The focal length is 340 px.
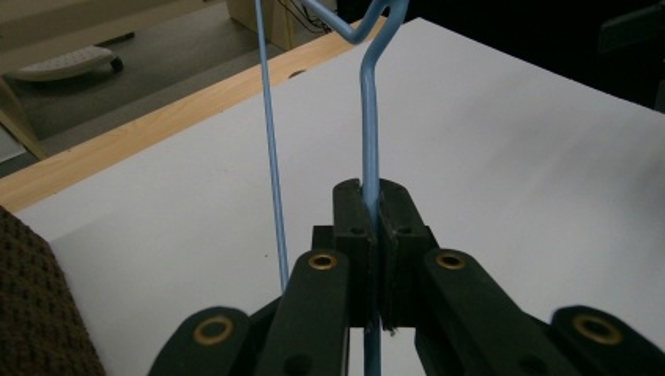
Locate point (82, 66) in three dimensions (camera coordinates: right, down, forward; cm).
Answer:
(-108.8, -52.9, 147.2)

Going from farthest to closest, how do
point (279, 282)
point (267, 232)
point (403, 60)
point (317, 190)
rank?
point (403, 60) > point (317, 190) > point (267, 232) > point (279, 282)

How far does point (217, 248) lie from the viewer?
30.8 centimetres

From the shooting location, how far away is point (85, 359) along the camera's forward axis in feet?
0.753

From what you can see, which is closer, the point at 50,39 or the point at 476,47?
the point at 476,47

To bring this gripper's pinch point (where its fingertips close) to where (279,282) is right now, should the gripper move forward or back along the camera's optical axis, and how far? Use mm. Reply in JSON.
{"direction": "forward", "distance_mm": 173}

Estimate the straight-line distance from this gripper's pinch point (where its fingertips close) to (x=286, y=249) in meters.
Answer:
0.201

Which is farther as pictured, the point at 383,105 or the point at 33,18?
the point at 33,18

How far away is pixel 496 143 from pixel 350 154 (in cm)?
16.9

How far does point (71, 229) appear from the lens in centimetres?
32.5

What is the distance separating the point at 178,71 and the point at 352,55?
1352 millimetres

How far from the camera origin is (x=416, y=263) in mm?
71

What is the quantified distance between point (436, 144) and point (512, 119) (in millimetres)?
110

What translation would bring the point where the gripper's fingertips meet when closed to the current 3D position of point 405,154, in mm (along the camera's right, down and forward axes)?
(73, -44, 269)

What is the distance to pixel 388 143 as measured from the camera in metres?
0.393

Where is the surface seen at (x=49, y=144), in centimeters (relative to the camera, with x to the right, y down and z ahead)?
(-107.5, -16.2, 128.5)

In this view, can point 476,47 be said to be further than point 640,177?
Yes

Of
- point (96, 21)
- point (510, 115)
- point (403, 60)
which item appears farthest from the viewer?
point (96, 21)

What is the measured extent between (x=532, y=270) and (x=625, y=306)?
68 mm

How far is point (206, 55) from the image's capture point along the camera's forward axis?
1681 millimetres

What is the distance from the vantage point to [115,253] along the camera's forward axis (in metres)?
0.307

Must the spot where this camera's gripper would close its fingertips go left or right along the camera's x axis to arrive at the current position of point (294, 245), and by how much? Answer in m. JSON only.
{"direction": "left", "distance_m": 0.044}

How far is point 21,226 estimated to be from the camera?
0.281m

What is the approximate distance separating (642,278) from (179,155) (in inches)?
18.03

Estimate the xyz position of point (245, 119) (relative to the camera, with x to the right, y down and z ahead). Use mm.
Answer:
(-107, -85, 427)

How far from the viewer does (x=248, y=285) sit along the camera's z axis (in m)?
0.284

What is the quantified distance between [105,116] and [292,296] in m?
1.642
